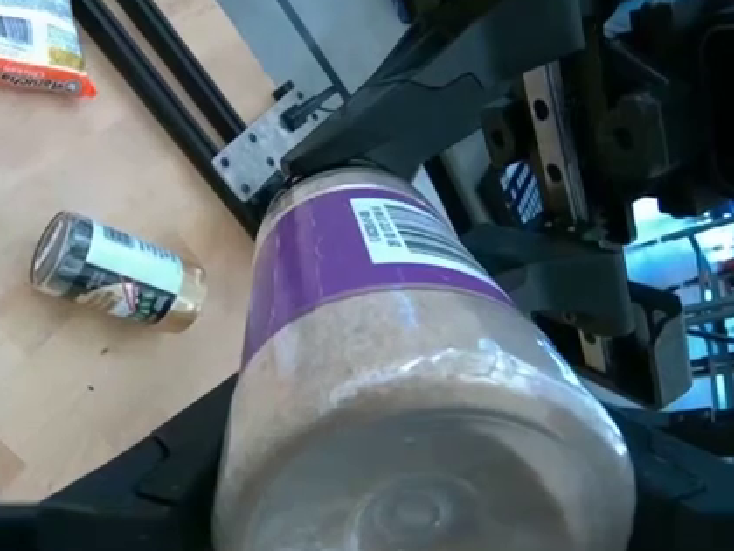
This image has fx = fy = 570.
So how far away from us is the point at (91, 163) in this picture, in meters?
~0.437 meters
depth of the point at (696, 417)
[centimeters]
~52.0 centimeters
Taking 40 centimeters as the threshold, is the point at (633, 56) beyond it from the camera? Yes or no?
no
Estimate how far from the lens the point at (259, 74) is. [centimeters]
~62.9 centimeters
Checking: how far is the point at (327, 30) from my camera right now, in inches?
~93.1 inches
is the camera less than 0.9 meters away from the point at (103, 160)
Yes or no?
yes
